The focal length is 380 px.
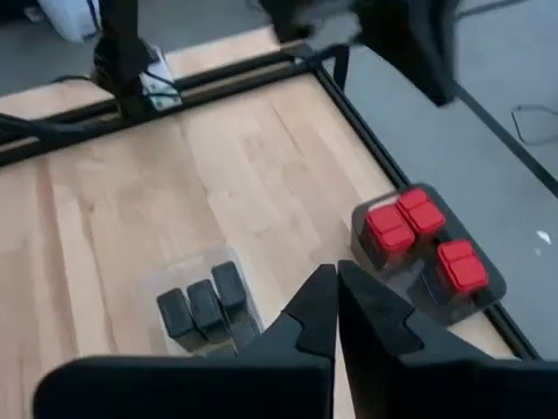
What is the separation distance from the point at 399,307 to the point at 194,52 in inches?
34.08

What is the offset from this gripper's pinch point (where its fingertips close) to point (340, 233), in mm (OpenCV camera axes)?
(81, 19, 491)

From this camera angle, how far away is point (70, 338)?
530 mm

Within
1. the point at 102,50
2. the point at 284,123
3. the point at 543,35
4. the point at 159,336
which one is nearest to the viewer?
the point at 159,336

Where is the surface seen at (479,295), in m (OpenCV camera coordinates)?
(0.254, 0.108, 0.459)

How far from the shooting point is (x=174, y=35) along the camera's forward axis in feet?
7.421

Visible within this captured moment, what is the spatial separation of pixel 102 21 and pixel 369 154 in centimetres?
46.3

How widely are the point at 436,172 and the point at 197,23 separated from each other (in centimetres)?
168.1

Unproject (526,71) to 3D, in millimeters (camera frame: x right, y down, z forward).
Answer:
(1392, -778, 2021)

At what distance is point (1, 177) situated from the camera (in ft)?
2.226

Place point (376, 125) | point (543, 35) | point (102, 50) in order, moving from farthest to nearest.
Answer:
point (543, 35) → point (376, 125) → point (102, 50)

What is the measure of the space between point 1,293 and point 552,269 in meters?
1.708

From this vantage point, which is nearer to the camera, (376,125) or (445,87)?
(445,87)

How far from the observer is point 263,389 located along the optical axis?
0.116ft

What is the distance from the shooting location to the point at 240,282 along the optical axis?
473 mm

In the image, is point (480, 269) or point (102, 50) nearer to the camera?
point (480, 269)

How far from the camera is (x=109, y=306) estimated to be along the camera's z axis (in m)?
0.551

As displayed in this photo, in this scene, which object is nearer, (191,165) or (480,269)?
(480,269)

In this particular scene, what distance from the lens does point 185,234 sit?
0.608 meters

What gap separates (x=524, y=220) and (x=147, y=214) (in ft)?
5.078

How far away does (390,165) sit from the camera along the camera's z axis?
2.122 ft

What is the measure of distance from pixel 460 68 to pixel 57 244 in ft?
7.098

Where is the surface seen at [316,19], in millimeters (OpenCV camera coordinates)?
(23, -114, 225)

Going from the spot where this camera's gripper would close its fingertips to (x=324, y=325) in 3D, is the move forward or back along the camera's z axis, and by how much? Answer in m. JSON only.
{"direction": "back", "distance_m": 0.042}

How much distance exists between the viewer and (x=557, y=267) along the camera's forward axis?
1.412 m

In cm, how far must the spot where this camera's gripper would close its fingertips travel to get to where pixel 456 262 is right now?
42.8

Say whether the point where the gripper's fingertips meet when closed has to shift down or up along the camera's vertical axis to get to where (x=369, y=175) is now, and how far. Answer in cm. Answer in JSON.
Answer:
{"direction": "up", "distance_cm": 7.9}
